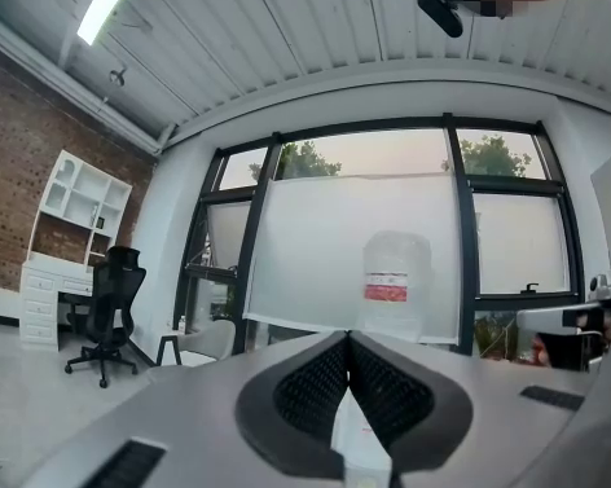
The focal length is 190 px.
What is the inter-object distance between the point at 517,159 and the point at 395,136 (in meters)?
1.09

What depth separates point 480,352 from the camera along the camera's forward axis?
1.03m

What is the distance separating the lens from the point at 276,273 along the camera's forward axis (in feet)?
5.33

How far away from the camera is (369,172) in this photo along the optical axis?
4.867ft

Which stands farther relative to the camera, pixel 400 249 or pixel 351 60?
pixel 351 60

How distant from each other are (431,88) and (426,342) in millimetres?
1894

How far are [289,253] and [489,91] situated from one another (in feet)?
7.01

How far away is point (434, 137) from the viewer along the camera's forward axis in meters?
1.30

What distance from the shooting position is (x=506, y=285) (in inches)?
32.65

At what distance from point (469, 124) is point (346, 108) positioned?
110.6cm

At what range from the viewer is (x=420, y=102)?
121.7 centimetres

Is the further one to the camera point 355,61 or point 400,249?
point 355,61

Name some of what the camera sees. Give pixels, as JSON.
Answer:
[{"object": "black office chair", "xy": [110, 308]}]

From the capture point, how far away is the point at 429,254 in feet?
2.10

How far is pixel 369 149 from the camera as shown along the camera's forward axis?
1540mm

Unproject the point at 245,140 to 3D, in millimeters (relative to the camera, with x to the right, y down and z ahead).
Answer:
(-742, -1203, 2151)

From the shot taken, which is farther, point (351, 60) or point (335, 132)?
point (335, 132)

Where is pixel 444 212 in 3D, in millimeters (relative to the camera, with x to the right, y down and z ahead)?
(955, -215, 1129)
